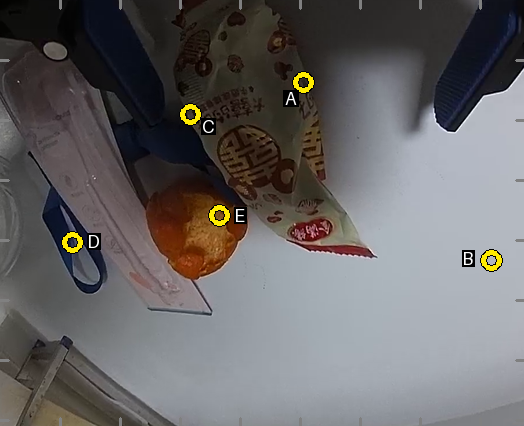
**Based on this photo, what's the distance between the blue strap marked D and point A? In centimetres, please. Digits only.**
18.1

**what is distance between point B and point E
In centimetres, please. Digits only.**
13.9

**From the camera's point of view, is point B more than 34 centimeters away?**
No.

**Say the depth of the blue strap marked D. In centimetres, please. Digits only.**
21.2

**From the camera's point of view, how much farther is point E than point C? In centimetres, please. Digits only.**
3.4

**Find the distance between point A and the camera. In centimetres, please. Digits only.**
11.5

